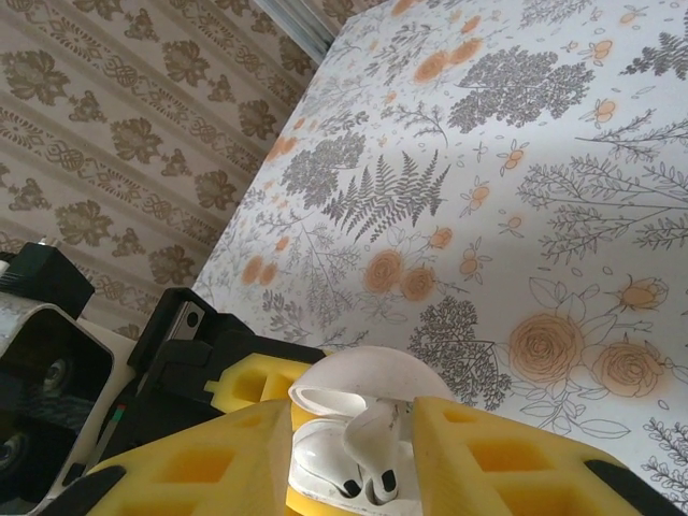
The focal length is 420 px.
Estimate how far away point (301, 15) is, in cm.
70.7
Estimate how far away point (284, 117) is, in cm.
74.6
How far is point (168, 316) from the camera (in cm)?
16.0
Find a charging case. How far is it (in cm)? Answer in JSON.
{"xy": [340, 386], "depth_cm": 10.6}
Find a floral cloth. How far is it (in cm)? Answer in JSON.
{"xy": [467, 199], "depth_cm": 32.3}
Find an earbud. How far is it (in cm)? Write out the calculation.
Location: (371, 434)
Edges: (346, 450), (397, 452)
Apparent span = √((397 − 346)² + (452 − 450)²) = 51 px
Actual span ≈ 1.3 cm
Depth = focal length × actual span ÷ apparent span = 420 × 1.3 ÷ 51 = 10.7 cm
